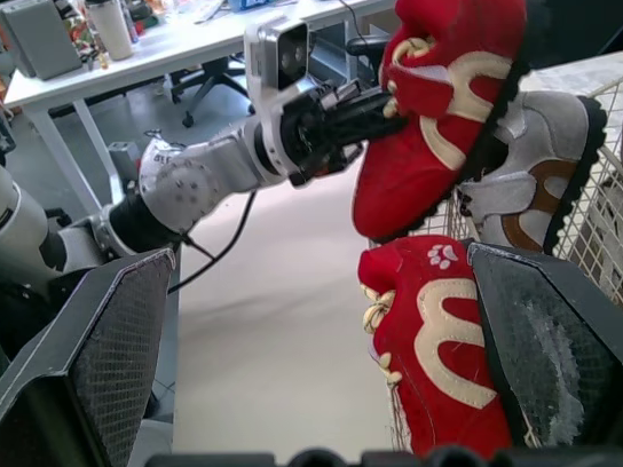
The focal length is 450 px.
Question: How far off is the spot at pixel column 361, row 107 from whoever took this picture? Roughly is fine.
Answer: 30 centimeters

Question: What's the camera's distance to the spot at pixel column 187, row 446? Roughly is fine.
Answer: 35 centimeters

Question: Estimate depth: the spot at pixel column 495, row 13. Roughly is fine.
Answer: 22 centimeters

